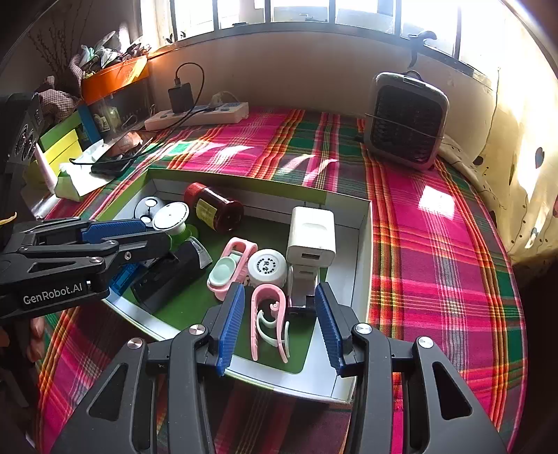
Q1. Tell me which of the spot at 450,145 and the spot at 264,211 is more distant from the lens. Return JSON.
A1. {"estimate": "spot at 450,145"}

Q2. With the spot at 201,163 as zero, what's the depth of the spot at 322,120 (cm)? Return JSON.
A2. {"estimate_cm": 10.8}

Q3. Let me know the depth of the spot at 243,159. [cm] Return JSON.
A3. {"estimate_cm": 27.5}

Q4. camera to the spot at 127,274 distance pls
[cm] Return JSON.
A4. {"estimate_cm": 14.8}

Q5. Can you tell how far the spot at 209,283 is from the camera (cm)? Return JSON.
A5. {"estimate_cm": 13.5}

